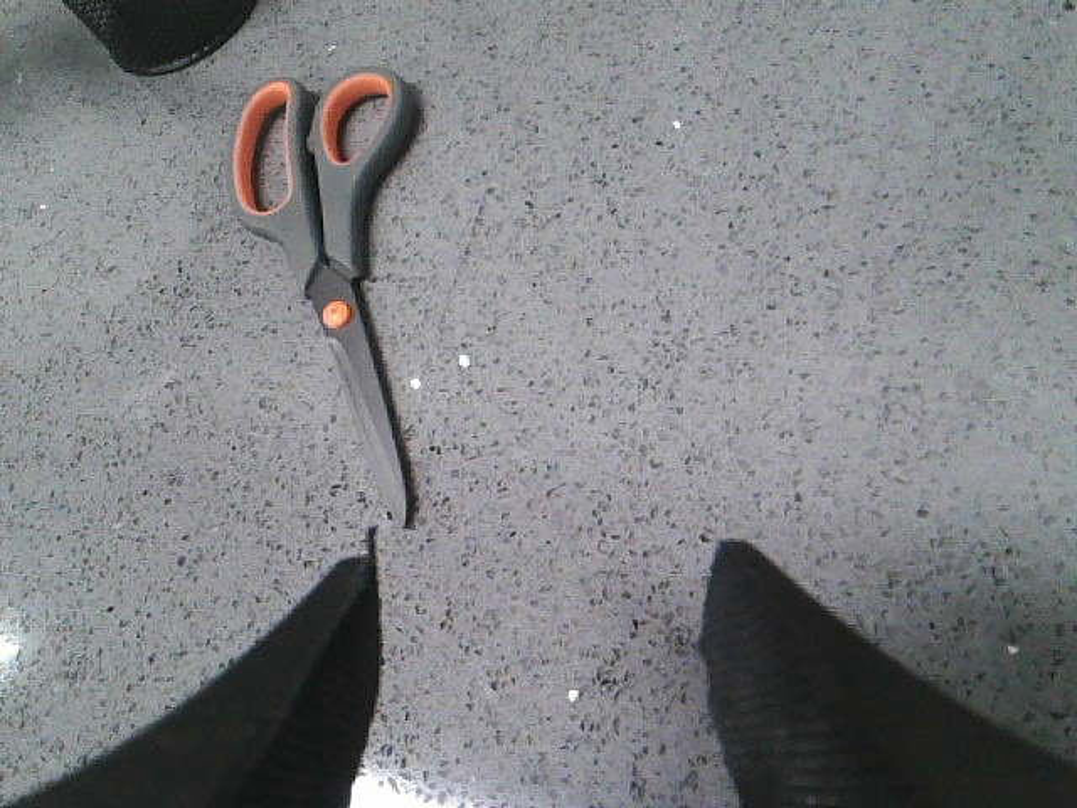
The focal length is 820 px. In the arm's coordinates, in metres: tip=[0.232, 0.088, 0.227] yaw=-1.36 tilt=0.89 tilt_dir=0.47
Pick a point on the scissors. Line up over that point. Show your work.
Scissors: at (320, 219)
Going straight down, the gripper lands at: (684, 705)
Offset right in the image ≈ -0.115 m
Offset up in the image ≈ 0.176 m
Image right, in the arm's axes = (cos(yaw), sin(yaw)) = (cos(-1.36), sin(-1.36)) = (0.209, -0.978)
Image up, in the arm's axes = (-sin(yaw), cos(yaw)) = (0.978, 0.209)
Move = offset right · image right + offset up · image up = -0.115 · (0.209, -0.978) + 0.176 · (0.978, 0.209) = (0.148, 0.149) m
Goal = tip + move = (0.232, 0.088) + (0.148, 0.149) = (0.380, 0.237) m
Length of the move = √(0.148² + 0.149²) = 0.210 m
Lined up already (within 0.02 m)? 0.210 ≥ 0.02, so no
